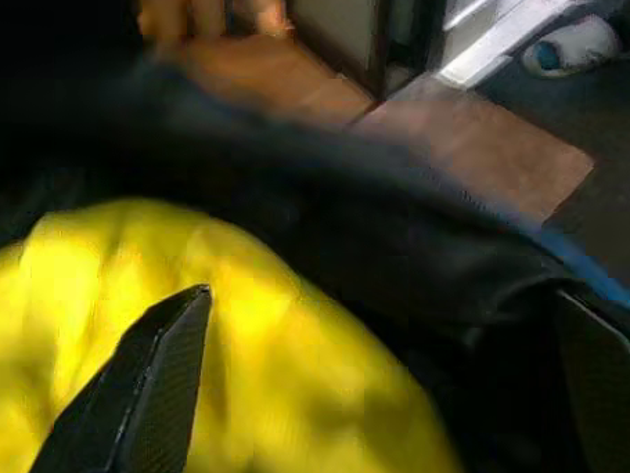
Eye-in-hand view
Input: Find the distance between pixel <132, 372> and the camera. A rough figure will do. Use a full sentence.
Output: The distance from the camera to pixel <132, 372> comes out to 0.08 metres.
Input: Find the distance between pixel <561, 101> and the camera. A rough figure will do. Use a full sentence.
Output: The distance from the camera to pixel <561, 101> comes out to 1.00 metres.
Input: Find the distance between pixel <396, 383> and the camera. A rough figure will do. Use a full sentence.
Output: The distance from the camera to pixel <396, 383> comes out to 0.12 metres.
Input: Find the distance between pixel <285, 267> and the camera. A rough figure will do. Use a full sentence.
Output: The distance from the camera to pixel <285, 267> comes out to 0.13 metres.
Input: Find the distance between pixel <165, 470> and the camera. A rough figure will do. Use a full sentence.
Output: The distance from the camera to pixel <165, 470> comes out to 0.08 metres.
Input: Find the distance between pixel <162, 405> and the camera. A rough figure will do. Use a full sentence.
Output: The distance from the camera to pixel <162, 405> comes out to 0.08 metres.
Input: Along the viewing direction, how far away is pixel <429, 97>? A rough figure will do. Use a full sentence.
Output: From the viewpoint of this photo, pixel <429, 97> is 1.01 metres away.
